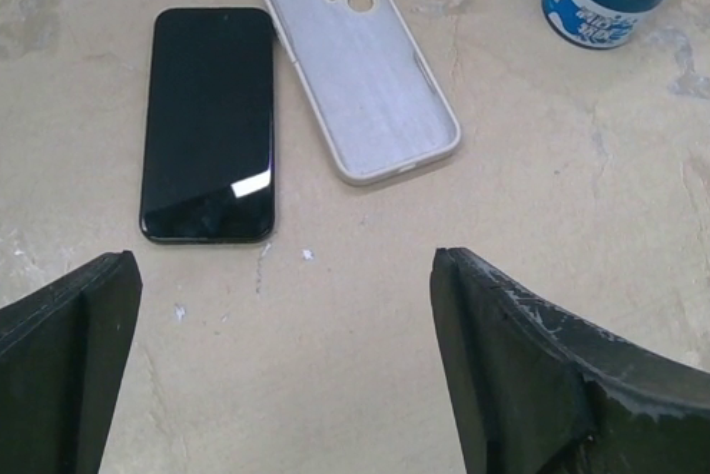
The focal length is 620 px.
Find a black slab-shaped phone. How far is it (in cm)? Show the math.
Position in the image: (206, 161)
Edges: (146, 125), (274, 125)
Apparent span = 274 - 146 = 128 px
Real span: about 7.1 cm
Depth = focal length * real span / apparent span = 620 * 7.1 / 128 = 34.4 cm
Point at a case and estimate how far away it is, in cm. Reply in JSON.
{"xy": [388, 123], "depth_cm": 35.8}
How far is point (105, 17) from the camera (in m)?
0.378
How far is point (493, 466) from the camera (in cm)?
11.1
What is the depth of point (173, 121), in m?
0.344
